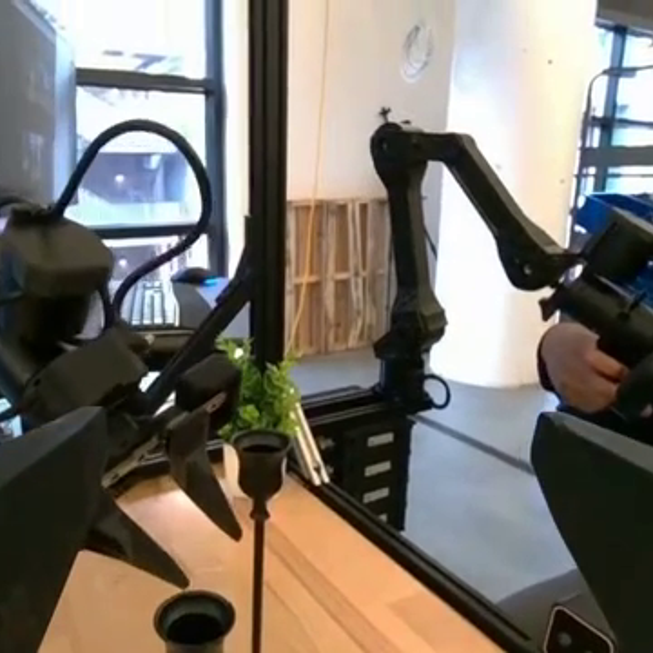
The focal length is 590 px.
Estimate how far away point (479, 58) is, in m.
3.193
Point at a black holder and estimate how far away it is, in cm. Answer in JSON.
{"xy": [194, 617], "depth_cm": 24.1}
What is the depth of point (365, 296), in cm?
402.0
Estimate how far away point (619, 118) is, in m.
3.873
